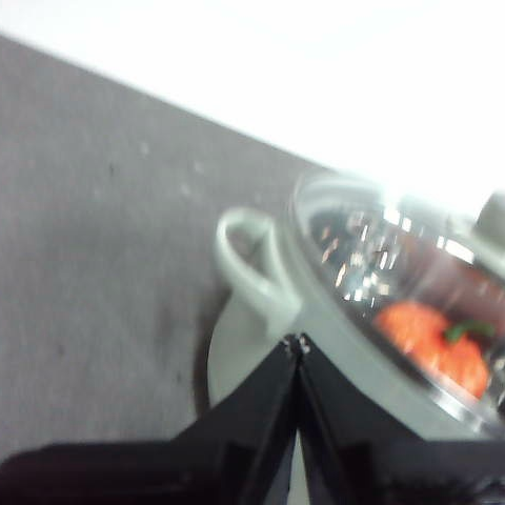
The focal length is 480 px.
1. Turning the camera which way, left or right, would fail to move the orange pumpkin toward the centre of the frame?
left
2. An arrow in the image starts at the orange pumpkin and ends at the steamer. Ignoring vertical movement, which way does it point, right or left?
left
